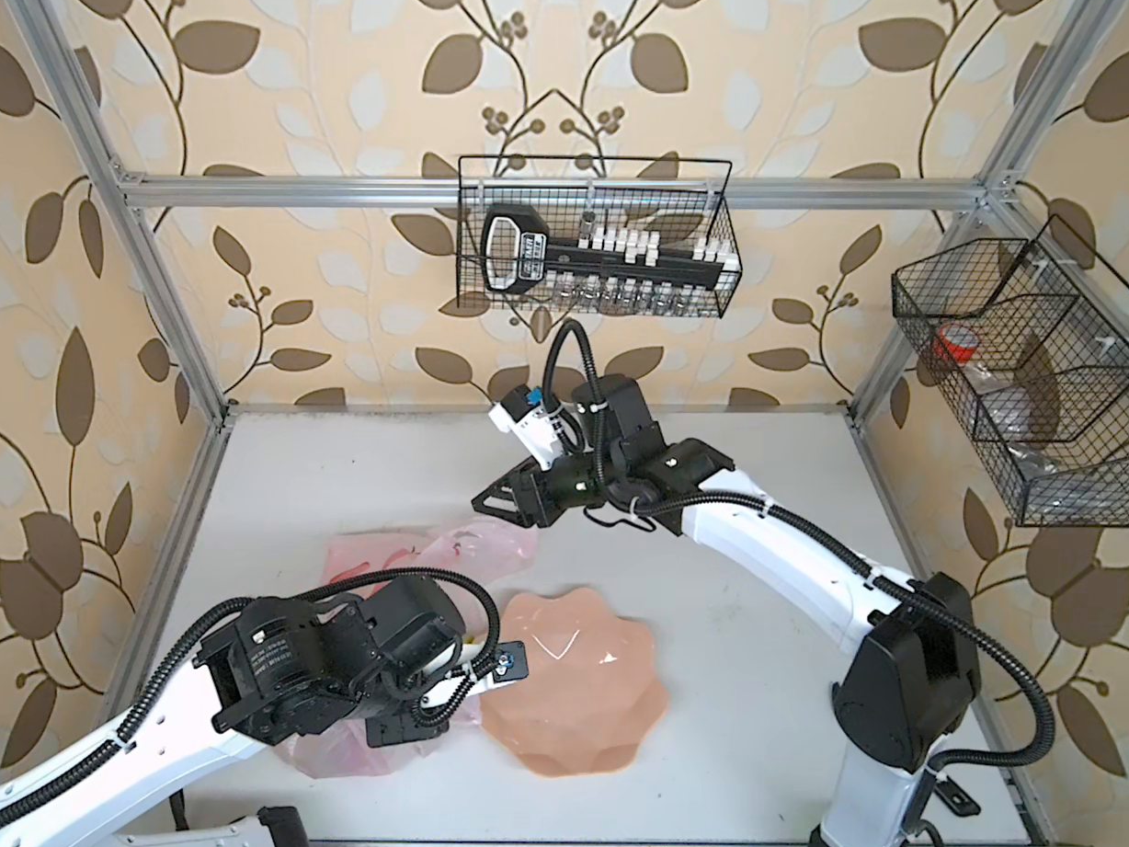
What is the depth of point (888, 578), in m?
0.49
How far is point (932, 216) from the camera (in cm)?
97.5
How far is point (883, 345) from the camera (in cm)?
115.1
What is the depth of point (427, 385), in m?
1.21
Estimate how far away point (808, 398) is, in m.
1.25
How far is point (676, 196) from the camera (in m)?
0.92
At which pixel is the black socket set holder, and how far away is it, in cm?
(519, 254), 85.7 cm
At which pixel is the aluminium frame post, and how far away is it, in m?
(151, 249), 1.006 m
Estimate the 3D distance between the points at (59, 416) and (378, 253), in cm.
48.5
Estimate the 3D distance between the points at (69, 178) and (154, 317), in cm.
24.0
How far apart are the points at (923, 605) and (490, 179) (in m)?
0.74
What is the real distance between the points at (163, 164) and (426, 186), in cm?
36.1
